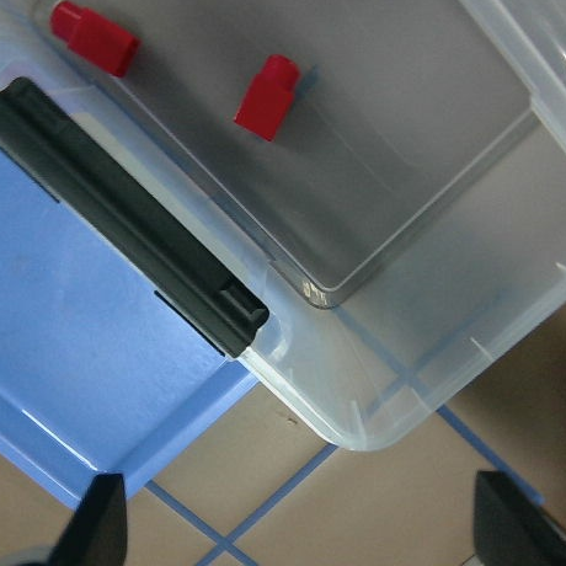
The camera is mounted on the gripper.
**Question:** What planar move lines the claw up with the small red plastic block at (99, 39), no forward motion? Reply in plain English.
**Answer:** 4.8 in to the left and 7.6 in up to line up with the small red plastic block at (99, 39).

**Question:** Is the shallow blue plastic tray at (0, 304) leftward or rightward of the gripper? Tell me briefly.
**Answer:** Looks like left.

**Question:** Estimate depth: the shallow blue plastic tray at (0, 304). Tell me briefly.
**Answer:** 18.8 in.

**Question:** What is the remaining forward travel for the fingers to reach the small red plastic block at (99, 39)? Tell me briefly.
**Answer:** Approximately 10.0 in.

